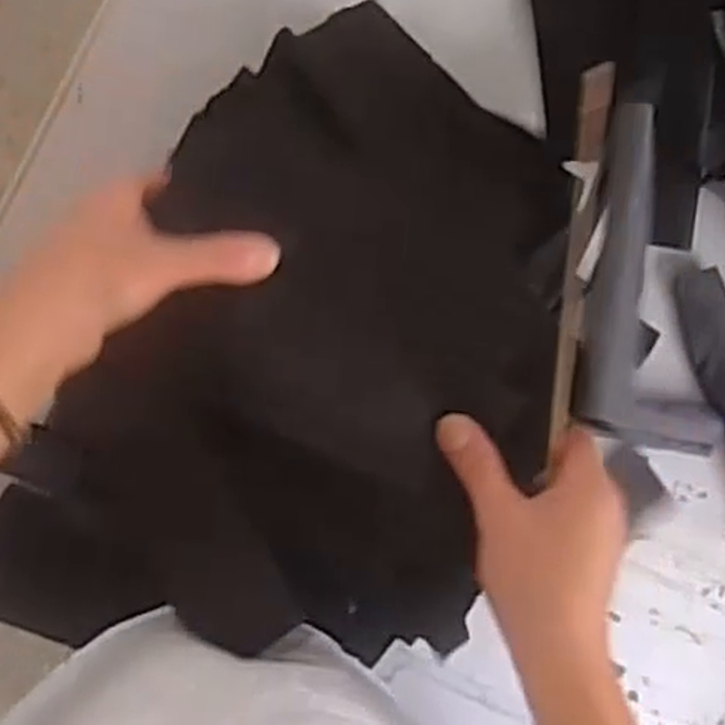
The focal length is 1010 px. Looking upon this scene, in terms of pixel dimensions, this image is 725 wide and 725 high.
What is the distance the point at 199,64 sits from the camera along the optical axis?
0.600m

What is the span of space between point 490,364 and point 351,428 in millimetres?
78

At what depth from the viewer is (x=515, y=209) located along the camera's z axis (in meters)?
0.574

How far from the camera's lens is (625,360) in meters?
0.536

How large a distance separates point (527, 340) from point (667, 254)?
0.210 metres

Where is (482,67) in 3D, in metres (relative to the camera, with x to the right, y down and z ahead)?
(0.079, -0.194, 0.644)

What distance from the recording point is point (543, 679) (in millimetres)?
470

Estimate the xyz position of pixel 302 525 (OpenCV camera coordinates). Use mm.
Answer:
(-29, 77, 501)

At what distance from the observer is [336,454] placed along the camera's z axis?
1.658ft

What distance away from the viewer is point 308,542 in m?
0.502

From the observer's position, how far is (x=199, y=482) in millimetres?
494

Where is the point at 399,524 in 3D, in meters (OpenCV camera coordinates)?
(0.019, 0.078, 0.513)

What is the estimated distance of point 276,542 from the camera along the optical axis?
0.497m

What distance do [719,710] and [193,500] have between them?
40.9 cm

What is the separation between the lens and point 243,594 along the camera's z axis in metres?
0.493

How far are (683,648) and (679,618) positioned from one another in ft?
0.065

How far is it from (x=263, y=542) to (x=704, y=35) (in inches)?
15.67
